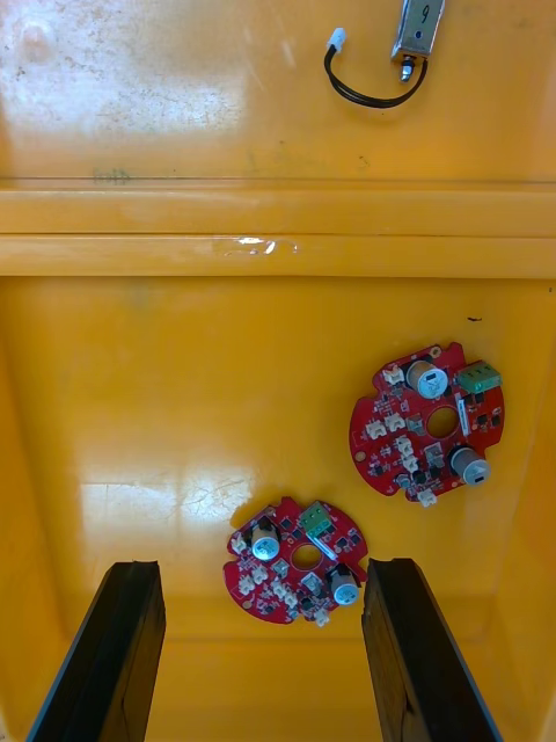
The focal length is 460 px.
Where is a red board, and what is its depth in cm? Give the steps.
Pixel: (381, 465)
Opposite edges: (364, 479), (462, 389)
Apparent size = √((462 − 364)² + (479 − 389)²) = 133 px
Real size ≈ 7.4 cm
Depth = focal length × real size / apparent size = 460 × 7.4 / 133 = 25.6 cm
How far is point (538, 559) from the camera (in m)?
0.27
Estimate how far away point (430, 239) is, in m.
0.16
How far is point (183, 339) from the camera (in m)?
0.24
